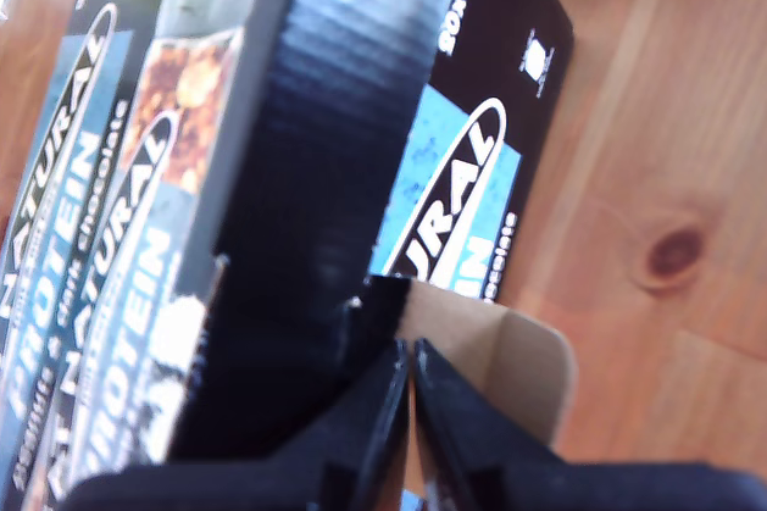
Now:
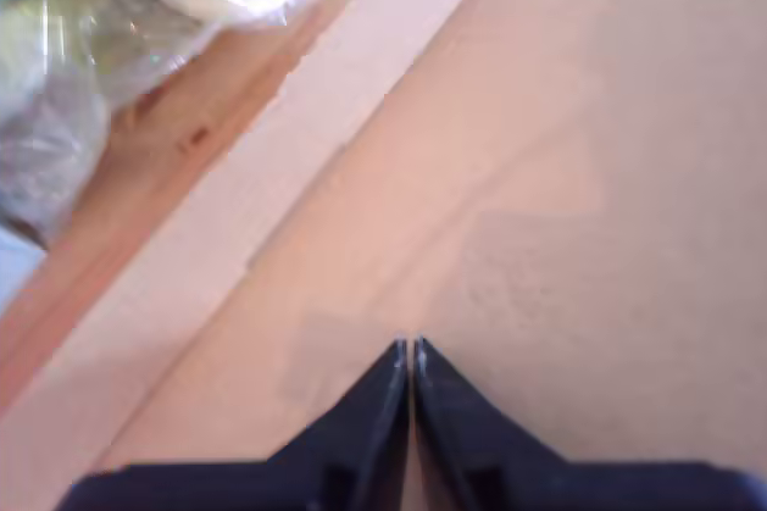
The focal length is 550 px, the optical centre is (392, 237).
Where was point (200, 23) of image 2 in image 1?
out of view
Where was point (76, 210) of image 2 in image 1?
out of view
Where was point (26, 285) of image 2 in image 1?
out of view
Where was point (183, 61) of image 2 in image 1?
out of view
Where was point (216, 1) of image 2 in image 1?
out of view
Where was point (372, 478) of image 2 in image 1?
on the gripper
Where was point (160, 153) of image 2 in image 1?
out of view
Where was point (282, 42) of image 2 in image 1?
[11, 34]
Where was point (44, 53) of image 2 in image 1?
out of view
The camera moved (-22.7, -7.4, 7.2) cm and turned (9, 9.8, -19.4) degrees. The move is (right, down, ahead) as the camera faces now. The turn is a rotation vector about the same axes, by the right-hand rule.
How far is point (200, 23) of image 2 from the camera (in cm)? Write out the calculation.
Match in image 1: out of view, so can't triangulate
Depth by eye ≈ 30.6 cm
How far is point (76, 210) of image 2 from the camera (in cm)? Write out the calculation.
Match in image 1: out of view, so can't triangulate
Depth by eye ≈ 29.8 cm
